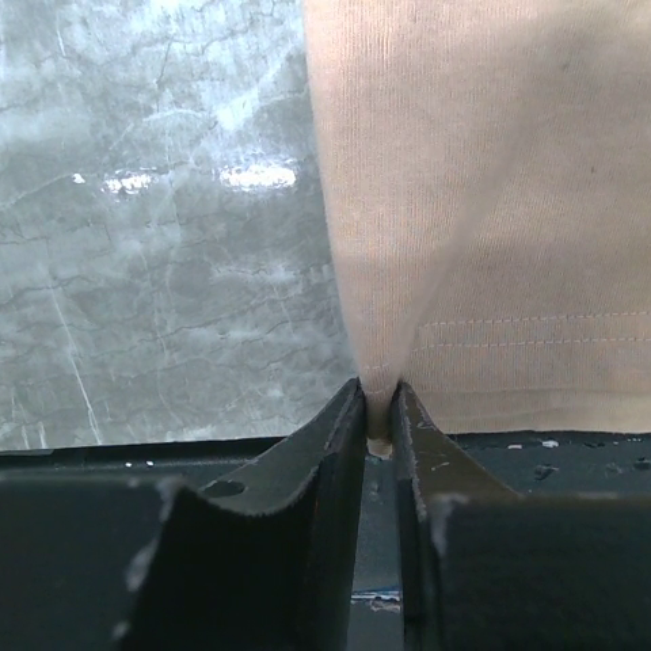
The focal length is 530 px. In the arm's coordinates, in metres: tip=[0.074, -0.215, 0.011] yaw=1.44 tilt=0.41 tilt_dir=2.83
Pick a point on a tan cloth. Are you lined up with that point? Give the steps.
Tan cloth: pixel (581, 240)
Spot straight below the gripper: (378, 392)
Error right in the image: about 0.051 m
Error up in the image: about 0.044 m
Image right, in the arm's axes = (cos(yaw), sin(yaw)) = (cos(1.44), sin(1.44)) = (0.130, 0.991)
Image up, in the arm's axes = (-sin(yaw), cos(yaw)) = (-0.991, 0.130)
Move = error right * image right + error up * image up = 0.051 * (0.130, 0.991) + 0.044 * (-0.991, 0.130) = (-0.037, 0.056) m
Goal = tip + move = (0.074, -0.215) + (-0.037, 0.056) = (0.037, -0.159) m
Distance to move = sqrt((-0.037)^2 + 0.056^2) = 0.067 m
Lined up (within 0.02 m)? 0.067 >= 0.02, so no
